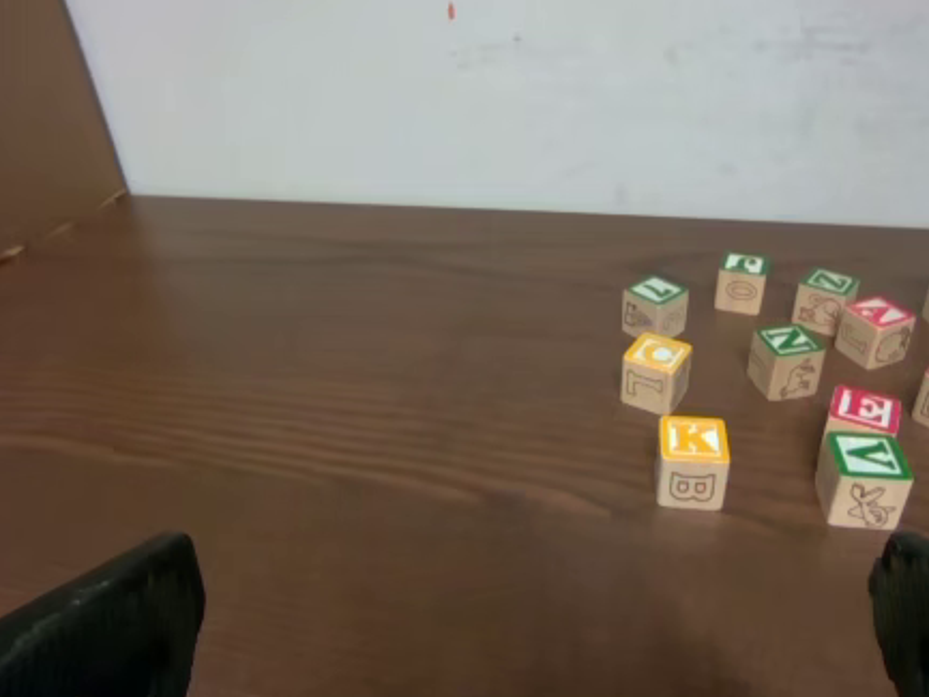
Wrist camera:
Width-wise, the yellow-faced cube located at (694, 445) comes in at 31 millimeters.
